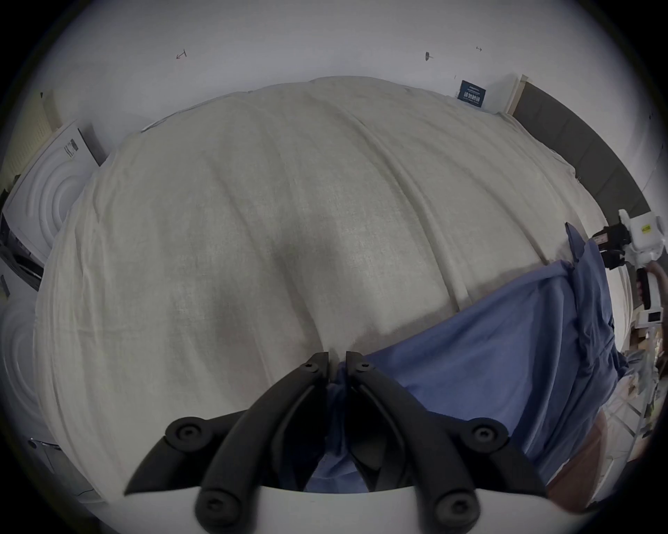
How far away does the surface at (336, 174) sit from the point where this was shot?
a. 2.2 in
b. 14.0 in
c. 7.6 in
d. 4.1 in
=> c.
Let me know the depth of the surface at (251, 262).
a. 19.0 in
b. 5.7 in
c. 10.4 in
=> b.
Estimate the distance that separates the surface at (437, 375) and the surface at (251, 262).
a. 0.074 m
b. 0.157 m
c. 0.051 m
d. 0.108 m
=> b.
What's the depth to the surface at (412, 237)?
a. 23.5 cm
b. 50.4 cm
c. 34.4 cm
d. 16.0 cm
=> d.
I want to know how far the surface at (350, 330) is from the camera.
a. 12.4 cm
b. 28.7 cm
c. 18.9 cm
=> a.
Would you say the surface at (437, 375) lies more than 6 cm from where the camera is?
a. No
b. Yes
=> b.
